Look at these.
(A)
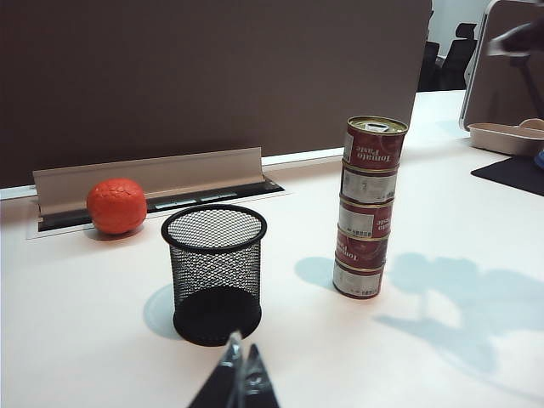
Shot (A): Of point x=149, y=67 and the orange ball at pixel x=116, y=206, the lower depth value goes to the orange ball at pixel x=116, y=206.
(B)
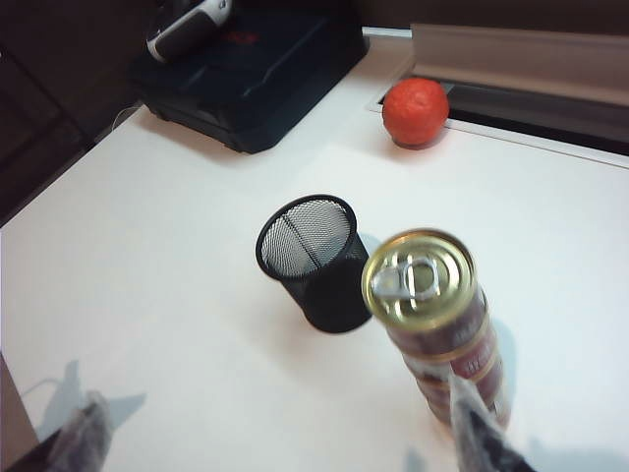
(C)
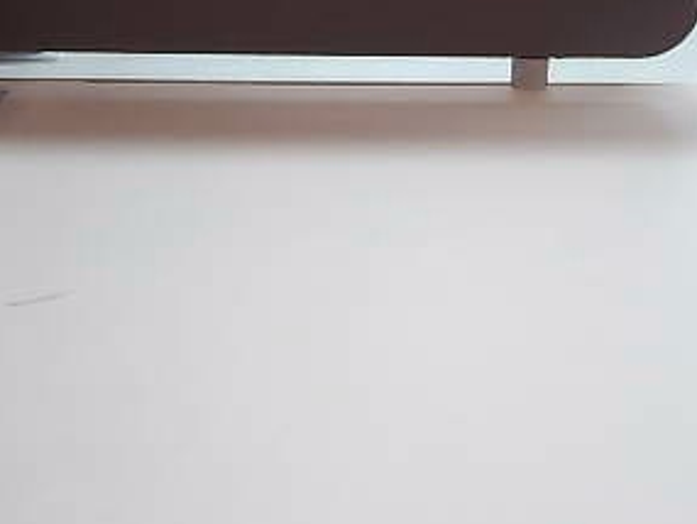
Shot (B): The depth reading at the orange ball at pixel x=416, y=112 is 49 centimetres.
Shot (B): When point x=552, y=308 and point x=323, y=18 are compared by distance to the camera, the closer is point x=552, y=308.
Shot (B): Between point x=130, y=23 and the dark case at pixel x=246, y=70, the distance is 219 centimetres.
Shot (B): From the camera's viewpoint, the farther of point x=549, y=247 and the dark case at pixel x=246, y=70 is the dark case at pixel x=246, y=70.
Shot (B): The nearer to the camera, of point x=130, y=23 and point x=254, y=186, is point x=254, y=186.
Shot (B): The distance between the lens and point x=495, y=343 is 25 centimetres.
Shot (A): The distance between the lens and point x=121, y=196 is 49 centimetres.
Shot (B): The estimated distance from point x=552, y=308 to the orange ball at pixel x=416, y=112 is 24 centimetres.
